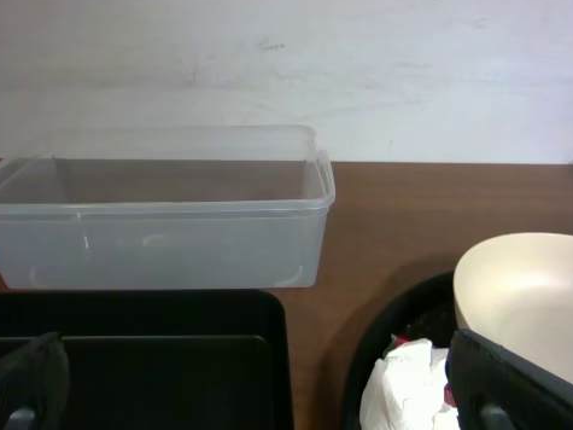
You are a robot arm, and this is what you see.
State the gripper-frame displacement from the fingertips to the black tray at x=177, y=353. Left: 0.062m, down: 0.154m, forward: 0.149m.
